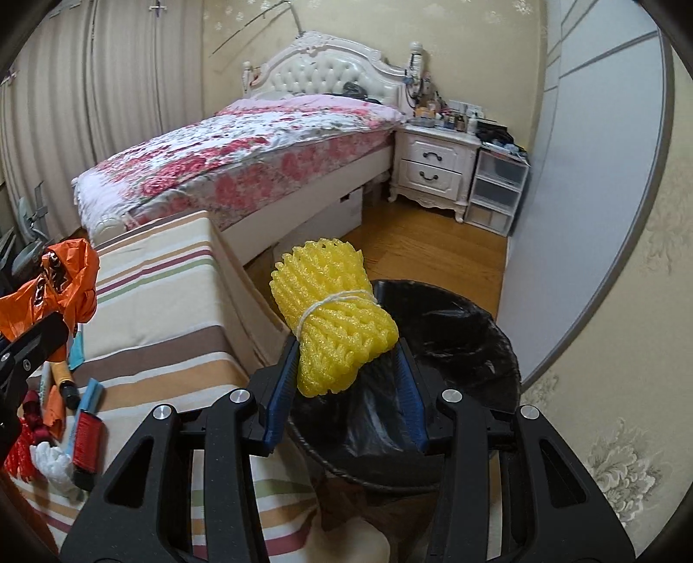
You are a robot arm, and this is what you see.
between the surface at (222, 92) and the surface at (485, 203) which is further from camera surface at (222, 92)
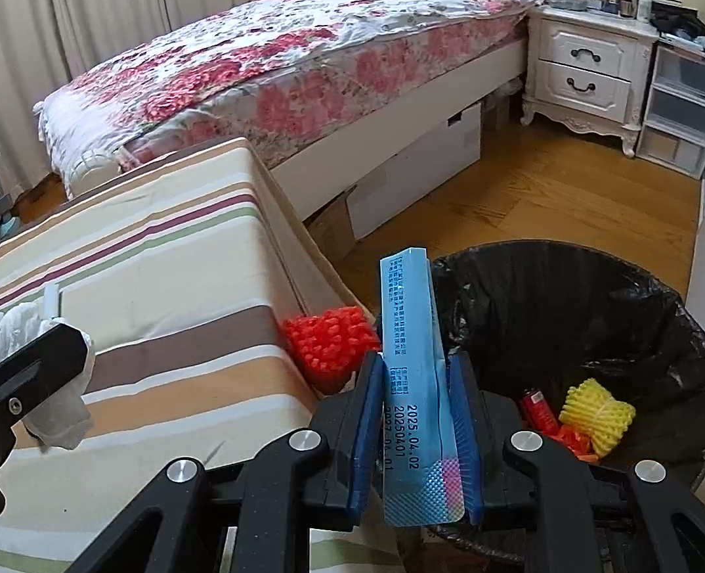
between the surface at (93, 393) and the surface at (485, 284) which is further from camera surface at (485, 284)
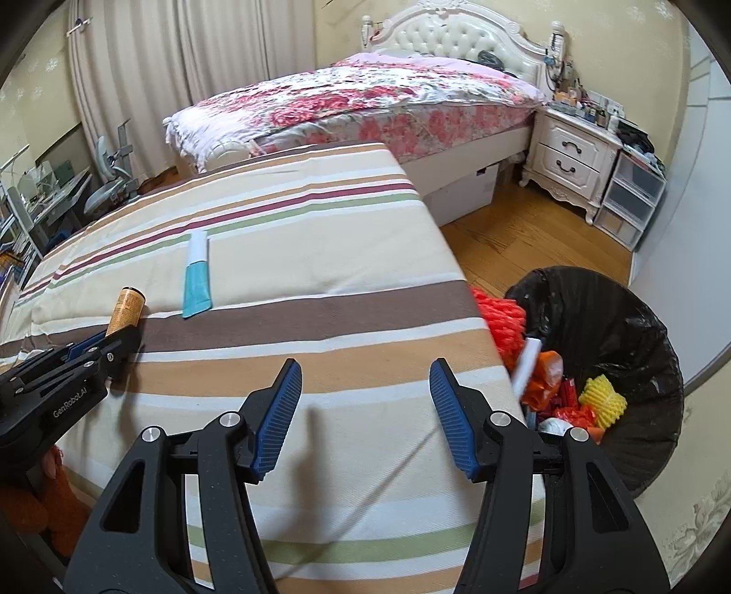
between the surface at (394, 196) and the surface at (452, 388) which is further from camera surface at (394, 196)
